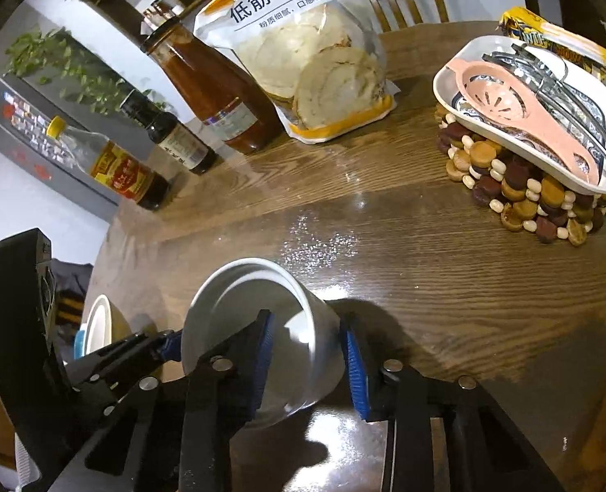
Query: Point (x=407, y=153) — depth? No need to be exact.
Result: About 7 inches from the camera.
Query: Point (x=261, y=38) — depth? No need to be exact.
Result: About 6 inches from the camera.
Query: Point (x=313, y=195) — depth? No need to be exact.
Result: About 8 inches from the camera.
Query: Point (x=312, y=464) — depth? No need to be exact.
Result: About 5 inches from the camera.
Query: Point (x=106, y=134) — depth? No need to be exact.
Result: About 35 inches from the camera.
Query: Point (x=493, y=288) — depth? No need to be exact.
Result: About 4 inches from the camera.
